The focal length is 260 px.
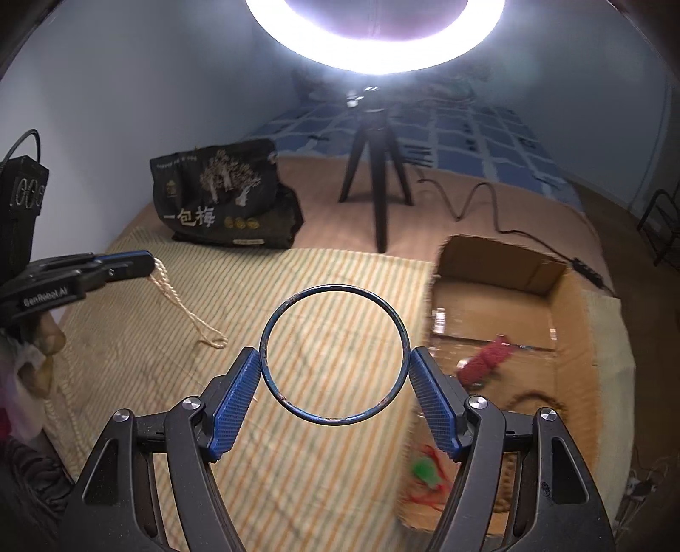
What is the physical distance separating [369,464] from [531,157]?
824 millimetres

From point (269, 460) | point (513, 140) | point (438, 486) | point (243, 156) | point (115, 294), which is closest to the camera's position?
point (438, 486)

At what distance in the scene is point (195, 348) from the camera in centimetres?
26.0

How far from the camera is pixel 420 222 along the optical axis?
35.7 cm

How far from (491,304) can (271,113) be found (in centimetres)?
96.7

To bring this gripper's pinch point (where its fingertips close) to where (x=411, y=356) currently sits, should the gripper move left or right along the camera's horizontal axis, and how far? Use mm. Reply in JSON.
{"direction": "right", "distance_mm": 33}

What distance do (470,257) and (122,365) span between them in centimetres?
44.7

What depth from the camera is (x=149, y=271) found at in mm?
154

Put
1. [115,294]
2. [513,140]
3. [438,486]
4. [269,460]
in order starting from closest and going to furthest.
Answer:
1. [438,486]
2. [269,460]
3. [115,294]
4. [513,140]

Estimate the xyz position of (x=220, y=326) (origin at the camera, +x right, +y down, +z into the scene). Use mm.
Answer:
(-131, 50, 277)

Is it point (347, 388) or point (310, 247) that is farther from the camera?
point (310, 247)

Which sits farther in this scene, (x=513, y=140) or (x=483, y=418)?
(x=513, y=140)

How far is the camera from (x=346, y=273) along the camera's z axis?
30.4 centimetres

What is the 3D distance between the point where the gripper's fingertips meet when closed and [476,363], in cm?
11.7

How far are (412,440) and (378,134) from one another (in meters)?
0.31

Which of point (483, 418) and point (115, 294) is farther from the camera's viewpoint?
point (115, 294)

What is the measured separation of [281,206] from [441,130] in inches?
24.01

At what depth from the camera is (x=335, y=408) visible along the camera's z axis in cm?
21.2

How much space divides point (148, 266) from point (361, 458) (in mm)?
225

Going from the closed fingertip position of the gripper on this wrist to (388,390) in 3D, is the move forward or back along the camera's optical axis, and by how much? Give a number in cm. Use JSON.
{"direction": "forward", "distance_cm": 8.8}

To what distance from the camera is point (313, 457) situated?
7.32 inches

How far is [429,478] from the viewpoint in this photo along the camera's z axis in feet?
0.51

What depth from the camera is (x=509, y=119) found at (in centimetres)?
77.8

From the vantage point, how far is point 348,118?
0.70m

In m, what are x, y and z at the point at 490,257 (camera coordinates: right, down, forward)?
(0.165, -0.027, 0.243)

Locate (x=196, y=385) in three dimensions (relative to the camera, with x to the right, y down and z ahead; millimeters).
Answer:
(-145, 108, 233)

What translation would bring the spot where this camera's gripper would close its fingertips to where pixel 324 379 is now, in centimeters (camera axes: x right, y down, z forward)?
(-1.0, 5.3, 10.1)
